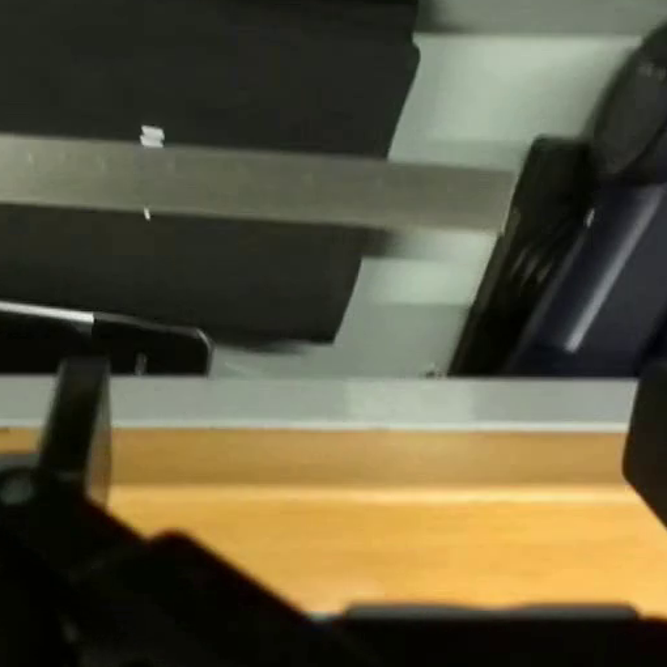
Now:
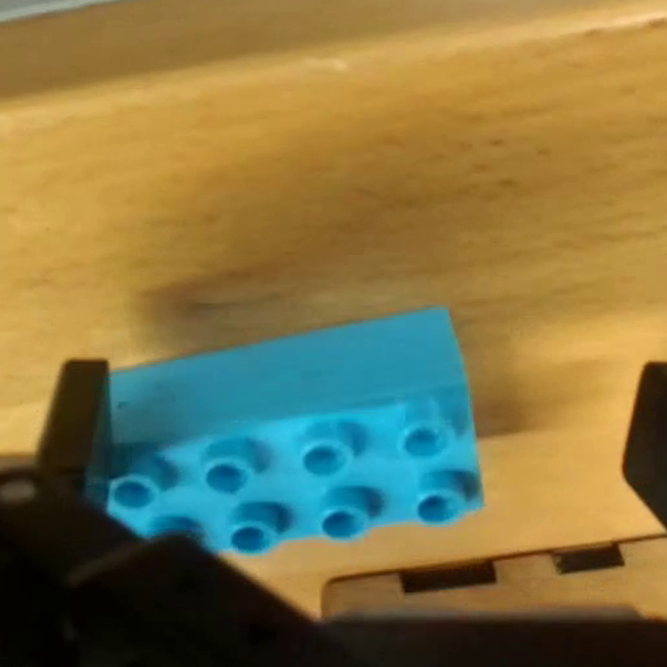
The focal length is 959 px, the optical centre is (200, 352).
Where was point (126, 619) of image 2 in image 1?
on the gripper
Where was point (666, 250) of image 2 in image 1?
hidden
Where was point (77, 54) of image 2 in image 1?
[216, 466]
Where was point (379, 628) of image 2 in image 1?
on the gripper
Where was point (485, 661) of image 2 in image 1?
on the gripper
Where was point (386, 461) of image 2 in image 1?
out of view
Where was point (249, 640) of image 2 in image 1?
on the gripper
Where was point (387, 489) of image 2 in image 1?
out of view
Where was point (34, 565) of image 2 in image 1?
on the gripper
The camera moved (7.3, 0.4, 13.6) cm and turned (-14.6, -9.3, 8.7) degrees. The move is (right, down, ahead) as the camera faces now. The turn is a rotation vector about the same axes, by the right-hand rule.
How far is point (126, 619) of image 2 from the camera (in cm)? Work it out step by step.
In image 1: it moves with the camera, so can't triangulate
Depth: about 8.8 cm
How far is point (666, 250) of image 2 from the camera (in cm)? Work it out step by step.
In image 1: hidden, so can't triangulate
Depth: about 15.9 cm
